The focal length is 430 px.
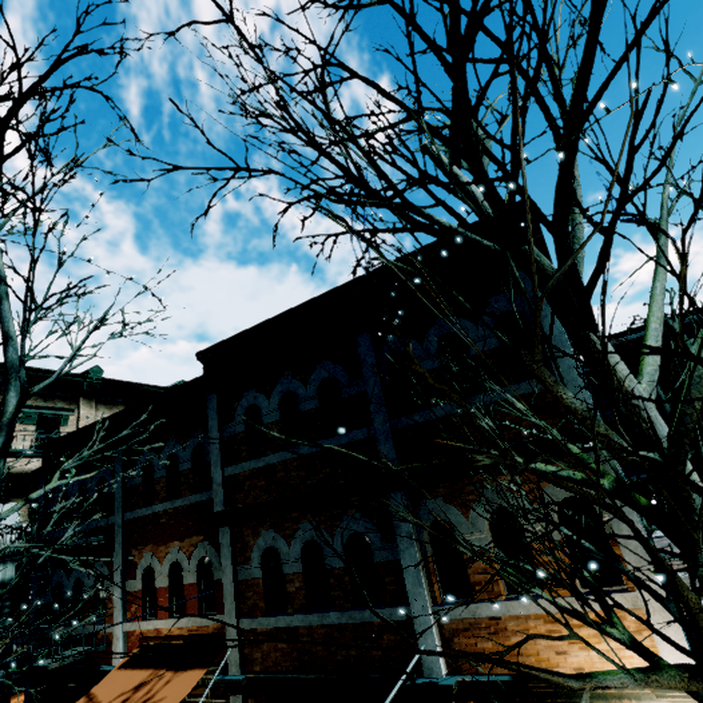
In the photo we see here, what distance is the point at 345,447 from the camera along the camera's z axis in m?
7.79

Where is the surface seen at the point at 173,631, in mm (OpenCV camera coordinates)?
(-3985, 6252, 9786)

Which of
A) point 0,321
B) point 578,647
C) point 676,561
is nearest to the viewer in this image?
point 578,647

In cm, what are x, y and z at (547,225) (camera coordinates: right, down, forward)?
(111, -72, 239)

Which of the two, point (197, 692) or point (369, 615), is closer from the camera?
point (369, 615)

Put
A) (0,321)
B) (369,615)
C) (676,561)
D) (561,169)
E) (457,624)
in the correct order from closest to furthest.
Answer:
1. (561,169)
2. (457,624)
3. (369,615)
4. (0,321)
5. (676,561)

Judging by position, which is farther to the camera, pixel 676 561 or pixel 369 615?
pixel 676 561

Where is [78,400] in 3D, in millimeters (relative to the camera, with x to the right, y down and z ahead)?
(-13078, 2303, 20633)

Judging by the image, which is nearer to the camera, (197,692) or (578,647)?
(578,647)

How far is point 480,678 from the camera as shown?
5848 millimetres

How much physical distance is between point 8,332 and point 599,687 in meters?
9.76

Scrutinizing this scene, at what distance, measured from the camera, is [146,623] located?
10158 millimetres

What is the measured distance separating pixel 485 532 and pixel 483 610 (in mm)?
1007

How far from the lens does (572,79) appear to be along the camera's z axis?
2.94m

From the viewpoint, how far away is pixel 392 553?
7.05m

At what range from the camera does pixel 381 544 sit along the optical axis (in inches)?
282

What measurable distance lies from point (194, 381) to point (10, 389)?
360 cm

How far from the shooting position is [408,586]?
658cm

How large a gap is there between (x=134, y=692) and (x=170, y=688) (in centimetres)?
94

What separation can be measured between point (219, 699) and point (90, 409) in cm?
1601

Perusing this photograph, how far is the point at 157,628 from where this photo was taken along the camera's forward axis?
10.1 meters

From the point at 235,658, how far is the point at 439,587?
427 centimetres

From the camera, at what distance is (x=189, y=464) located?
10.6 metres
